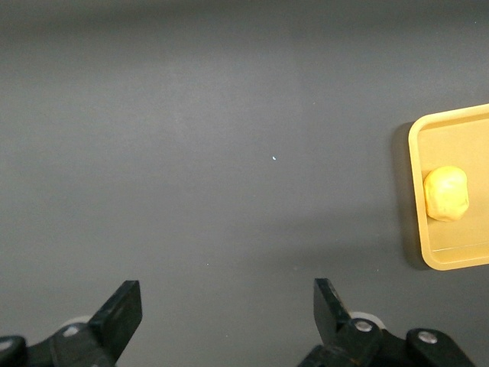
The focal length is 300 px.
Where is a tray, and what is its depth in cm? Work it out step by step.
Location: (451, 138)
Edges: (448, 111), (448, 269)
Span in pixels = 269 - 111 = 158 px
True span ~ 26.3 cm
Depth = focal length * true span / span in pixels = 300 * 26.3 / 158 = 49.9 cm
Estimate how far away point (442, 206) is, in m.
0.464
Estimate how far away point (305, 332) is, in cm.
54.4
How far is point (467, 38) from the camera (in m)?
0.484
